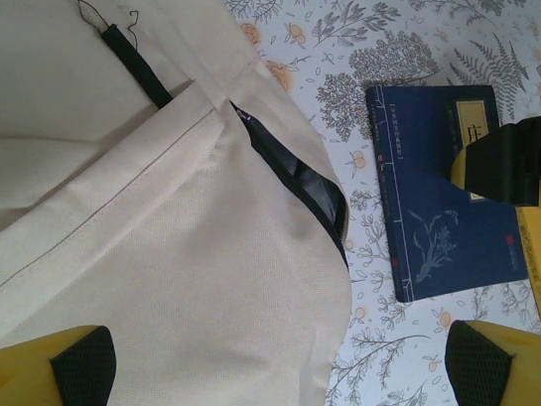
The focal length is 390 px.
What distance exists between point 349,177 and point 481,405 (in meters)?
0.250

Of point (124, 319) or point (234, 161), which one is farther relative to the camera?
point (234, 161)

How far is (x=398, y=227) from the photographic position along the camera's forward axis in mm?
320

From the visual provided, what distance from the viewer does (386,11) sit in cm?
36.2

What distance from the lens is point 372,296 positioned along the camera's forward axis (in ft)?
1.033

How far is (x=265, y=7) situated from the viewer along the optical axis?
0.308 m

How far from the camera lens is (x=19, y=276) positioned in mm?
172

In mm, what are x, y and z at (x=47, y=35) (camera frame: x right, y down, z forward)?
(-107, -81, 184)

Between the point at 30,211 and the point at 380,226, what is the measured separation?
25.4cm

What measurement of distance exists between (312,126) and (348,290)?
120mm

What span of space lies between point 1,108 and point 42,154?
27mm

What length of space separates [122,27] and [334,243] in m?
0.177

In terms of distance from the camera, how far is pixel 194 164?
221 mm

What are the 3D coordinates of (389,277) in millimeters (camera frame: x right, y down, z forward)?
(100, 62, 324)

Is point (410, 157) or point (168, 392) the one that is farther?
point (410, 157)

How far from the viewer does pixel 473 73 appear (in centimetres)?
40.2

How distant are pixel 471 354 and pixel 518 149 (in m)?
0.250

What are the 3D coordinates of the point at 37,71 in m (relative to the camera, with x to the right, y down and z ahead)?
(-0.112, -0.063, 0.184)

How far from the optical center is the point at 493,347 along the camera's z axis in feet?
0.246

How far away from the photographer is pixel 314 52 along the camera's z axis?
322 millimetres

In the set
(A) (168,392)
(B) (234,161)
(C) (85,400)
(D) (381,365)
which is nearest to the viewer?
(C) (85,400)

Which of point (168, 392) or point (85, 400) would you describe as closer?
point (85, 400)

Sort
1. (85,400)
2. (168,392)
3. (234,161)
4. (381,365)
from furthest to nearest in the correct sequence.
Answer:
(381,365) > (234,161) > (168,392) > (85,400)
